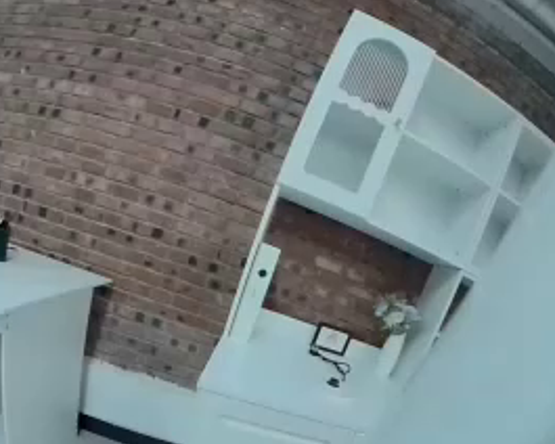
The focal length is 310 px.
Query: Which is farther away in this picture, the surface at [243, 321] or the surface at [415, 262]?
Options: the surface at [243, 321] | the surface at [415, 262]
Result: the surface at [415, 262]
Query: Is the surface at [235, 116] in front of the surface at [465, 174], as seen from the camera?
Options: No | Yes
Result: No
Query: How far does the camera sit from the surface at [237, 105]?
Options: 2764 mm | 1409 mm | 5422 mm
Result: 1409 mm
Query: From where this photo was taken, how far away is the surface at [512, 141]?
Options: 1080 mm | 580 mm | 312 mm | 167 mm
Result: 1080 mm
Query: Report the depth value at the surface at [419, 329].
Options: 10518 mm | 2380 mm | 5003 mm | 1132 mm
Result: 1132 mm
